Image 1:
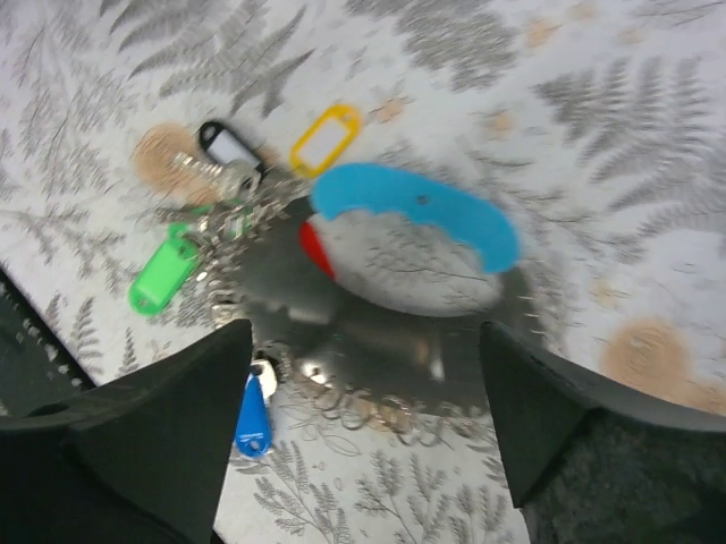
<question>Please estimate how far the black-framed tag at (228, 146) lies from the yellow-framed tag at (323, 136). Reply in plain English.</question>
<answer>approx 5.5 cm</answer>
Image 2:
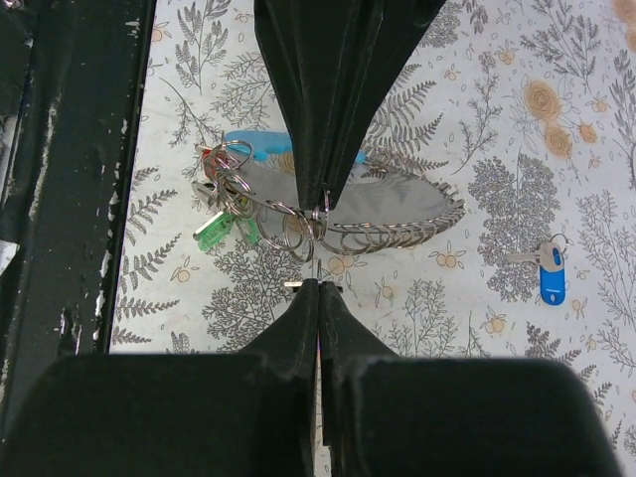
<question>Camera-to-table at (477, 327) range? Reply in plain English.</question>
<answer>I'd estimate 29.0 cm.</answer>
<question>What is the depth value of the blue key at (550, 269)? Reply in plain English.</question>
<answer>Approximately 31.1 cm.</answer>
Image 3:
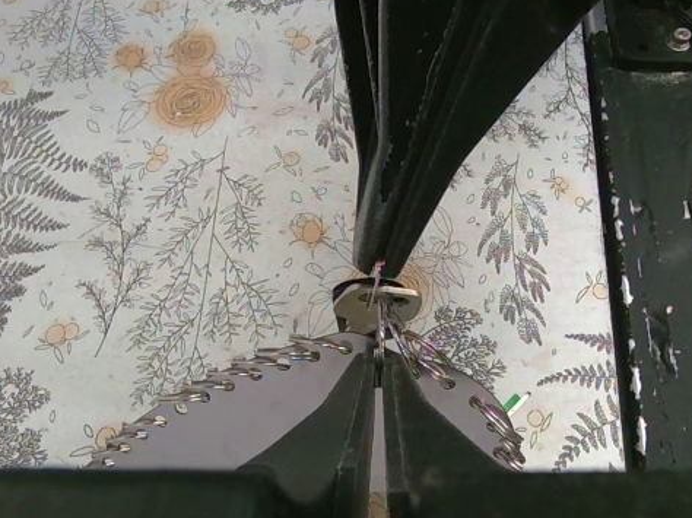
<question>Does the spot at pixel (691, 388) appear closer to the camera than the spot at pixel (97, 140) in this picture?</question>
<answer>Yes</answer>
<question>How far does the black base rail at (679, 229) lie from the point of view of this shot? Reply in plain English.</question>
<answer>Estimated at 27.8 cm.</answer>
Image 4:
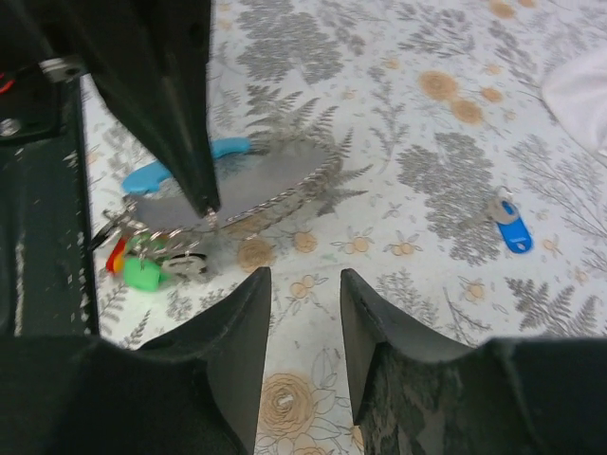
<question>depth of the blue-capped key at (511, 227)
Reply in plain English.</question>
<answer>Around 30.1 cm.</answer>
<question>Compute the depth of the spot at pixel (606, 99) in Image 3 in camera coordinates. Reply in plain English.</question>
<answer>Estimated at 32.0 cm.</answer>
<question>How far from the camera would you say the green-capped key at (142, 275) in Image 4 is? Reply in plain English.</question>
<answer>About 24.4 cm from the camera.</answer>
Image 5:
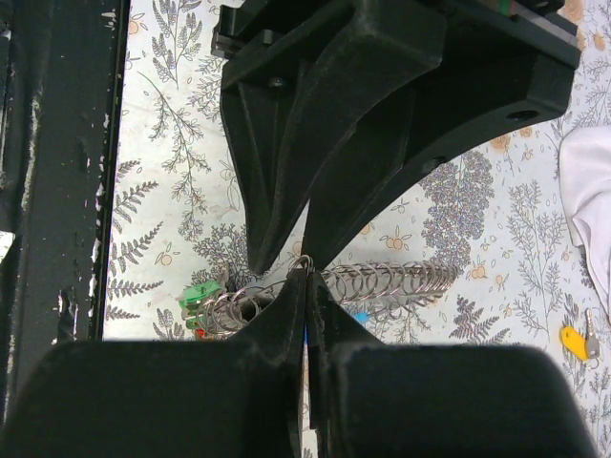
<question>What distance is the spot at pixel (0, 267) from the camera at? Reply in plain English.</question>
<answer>23.4 cm from the camera.</answer>
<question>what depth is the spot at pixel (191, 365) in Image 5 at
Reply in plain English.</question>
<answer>The spot at pixel (191, 365) in Image 5 sits about 3.3 cm away.</answer>
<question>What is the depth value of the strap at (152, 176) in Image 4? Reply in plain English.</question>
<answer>I'd estimate 24.4 cm.</answer>
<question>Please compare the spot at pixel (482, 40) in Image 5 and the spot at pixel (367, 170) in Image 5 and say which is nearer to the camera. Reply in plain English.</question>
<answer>The spot at pixel (482, 40) in Image 5 is nearer the lens.</answer>
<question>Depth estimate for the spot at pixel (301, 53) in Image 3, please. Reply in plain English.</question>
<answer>Around 35.8 cm.</answer>
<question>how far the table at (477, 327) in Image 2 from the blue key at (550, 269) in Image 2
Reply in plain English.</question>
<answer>I get 8.2 cm.</answer>
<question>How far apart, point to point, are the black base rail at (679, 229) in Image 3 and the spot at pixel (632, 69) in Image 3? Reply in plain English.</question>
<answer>Roughly 10.9 cm.</answer>
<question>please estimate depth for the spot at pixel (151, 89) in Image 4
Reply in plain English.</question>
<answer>Estimated at 14.2 cm.</answer>
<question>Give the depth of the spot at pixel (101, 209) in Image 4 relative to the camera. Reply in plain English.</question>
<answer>Depth: 28.9 cm.</answer>
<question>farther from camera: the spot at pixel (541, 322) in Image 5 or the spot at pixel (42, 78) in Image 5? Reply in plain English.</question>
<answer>The spot at pixel (541, 322) in Image 5 is further away.</answer>
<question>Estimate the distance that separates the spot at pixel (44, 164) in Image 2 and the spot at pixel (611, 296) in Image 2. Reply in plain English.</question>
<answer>I'd say 43.8 cm.</answer>
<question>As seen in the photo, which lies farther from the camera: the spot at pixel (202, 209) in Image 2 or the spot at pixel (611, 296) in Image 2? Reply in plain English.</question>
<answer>The spot at pixel (611, 296) in Image 2 is the farther one.</answer>
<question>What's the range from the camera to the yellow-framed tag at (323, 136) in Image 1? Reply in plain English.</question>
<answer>25.1 cm from the camera.</answer>
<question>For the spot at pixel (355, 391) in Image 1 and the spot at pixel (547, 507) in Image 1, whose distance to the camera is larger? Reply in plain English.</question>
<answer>Farther: the spot at pixel (355, 391) in Image 1</answer>
